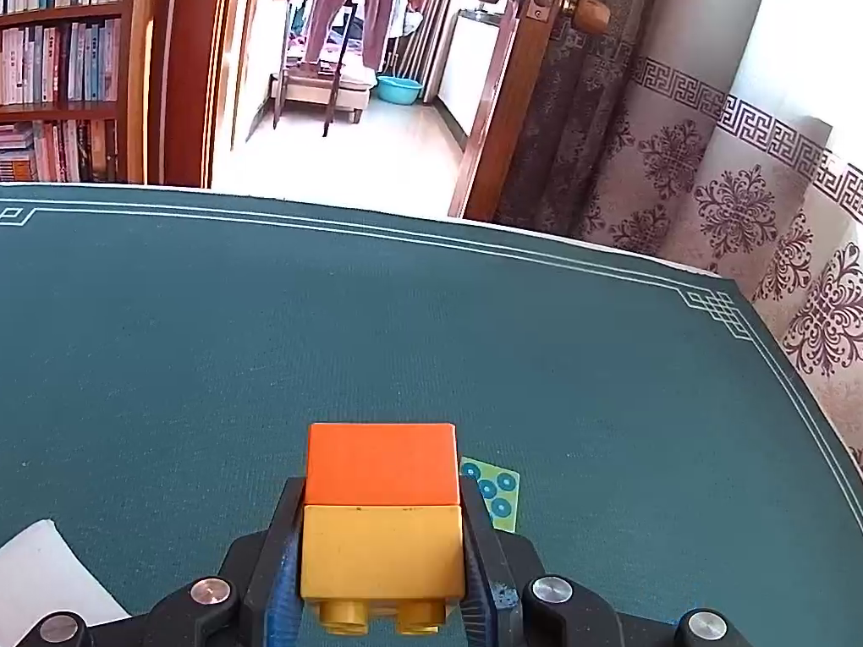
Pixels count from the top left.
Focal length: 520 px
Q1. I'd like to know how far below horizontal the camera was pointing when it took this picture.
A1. about 37 deg

